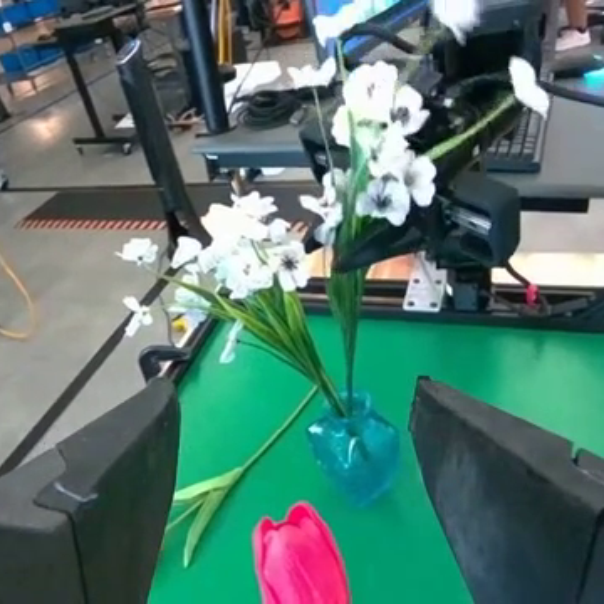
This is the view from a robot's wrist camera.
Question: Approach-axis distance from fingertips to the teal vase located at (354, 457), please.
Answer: about 326 mm

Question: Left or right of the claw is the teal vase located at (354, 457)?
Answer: right

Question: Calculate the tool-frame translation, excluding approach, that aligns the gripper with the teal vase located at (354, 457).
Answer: right: 85 mm and down: 245 mm

